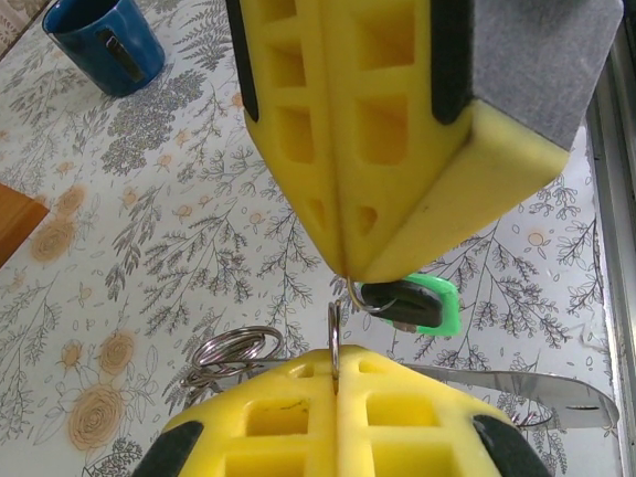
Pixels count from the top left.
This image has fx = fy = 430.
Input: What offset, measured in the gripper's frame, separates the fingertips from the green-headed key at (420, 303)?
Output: right: 1.6 centimeters, up: 2.0 centimeters, back: 0.2 centimeters
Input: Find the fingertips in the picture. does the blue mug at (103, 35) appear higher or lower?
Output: higher
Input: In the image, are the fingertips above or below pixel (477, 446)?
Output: above
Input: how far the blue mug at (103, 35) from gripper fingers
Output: about 42.6 centimeters
